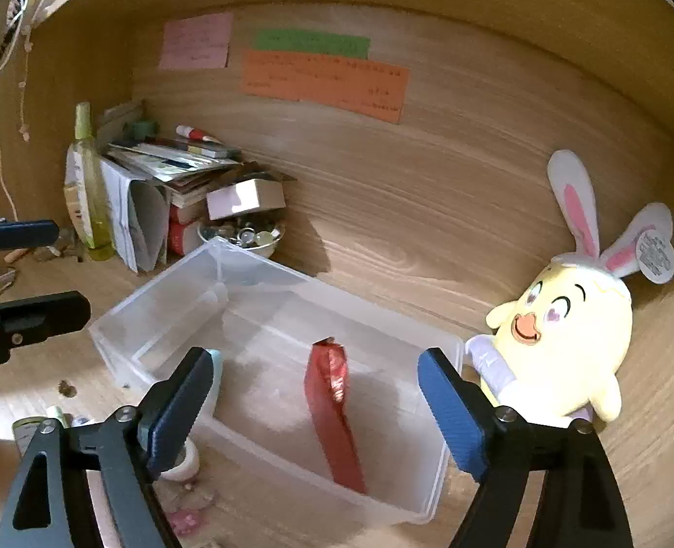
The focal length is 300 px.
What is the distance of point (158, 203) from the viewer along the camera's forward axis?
0.30 meters

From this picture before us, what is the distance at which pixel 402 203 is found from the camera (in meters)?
0.33

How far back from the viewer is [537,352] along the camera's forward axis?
0.21m

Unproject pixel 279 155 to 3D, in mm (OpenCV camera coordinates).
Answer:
(-71, -151, 358)

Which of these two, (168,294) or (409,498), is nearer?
(409,498)

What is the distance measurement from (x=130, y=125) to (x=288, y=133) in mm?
286

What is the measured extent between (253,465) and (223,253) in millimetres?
203

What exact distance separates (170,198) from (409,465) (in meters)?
0.38

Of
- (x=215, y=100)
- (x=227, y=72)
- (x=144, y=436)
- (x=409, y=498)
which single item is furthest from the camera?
(x=215, y=100)

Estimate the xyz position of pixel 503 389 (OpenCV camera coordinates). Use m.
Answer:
(0.137, 0.093, 0.206)

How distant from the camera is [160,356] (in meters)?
0.24

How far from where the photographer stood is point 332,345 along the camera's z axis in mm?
231

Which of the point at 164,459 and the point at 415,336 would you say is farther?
the point at 415,336

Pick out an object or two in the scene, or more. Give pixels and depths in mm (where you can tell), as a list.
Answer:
- red foil packet [334,414]: 192 mm
- yellow bunny-eared plush [568,336]: 190 mm
- clear plastic bin [431,438]
- mint-green tube [217,365]

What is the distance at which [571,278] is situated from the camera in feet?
0.68

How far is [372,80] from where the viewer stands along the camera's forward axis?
274 millimetres

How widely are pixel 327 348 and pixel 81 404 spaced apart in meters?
0.23

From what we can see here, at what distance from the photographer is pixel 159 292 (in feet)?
0.74
